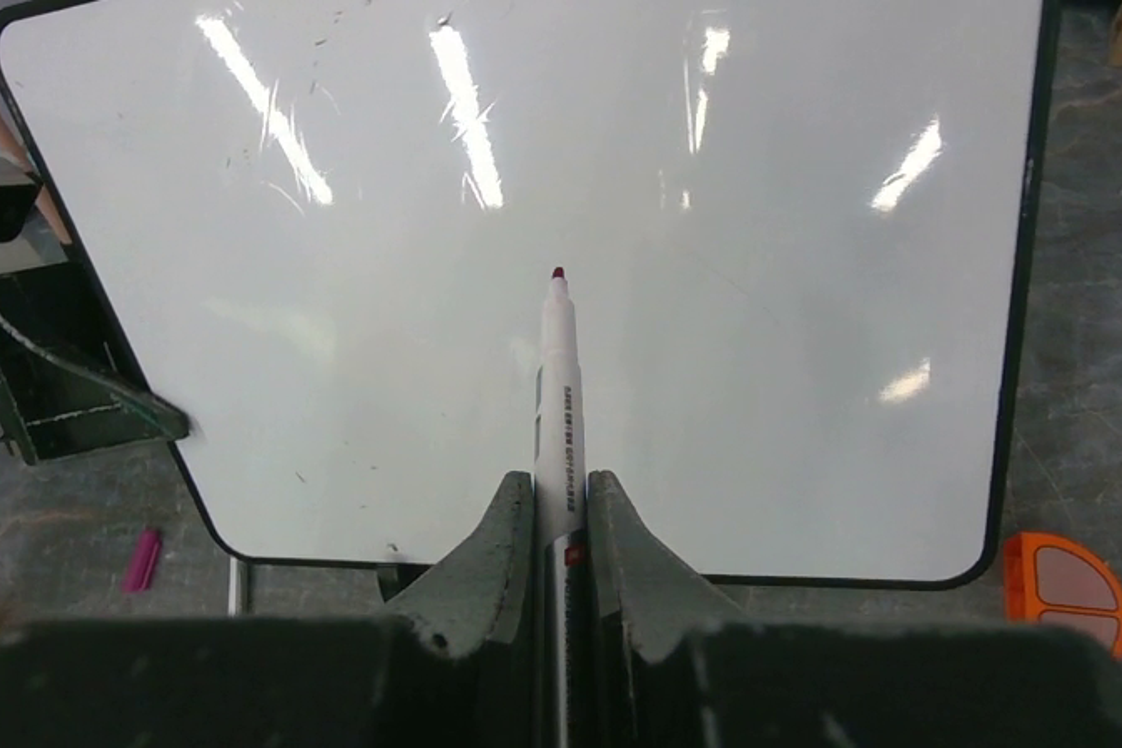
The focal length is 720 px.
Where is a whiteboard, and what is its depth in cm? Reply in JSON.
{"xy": [338, 167], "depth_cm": 30.3}
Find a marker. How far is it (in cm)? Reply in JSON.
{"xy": [563, 722], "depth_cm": 8.9}
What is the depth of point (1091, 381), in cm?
35.6
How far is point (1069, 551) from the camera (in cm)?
30.9
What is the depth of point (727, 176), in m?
0.25
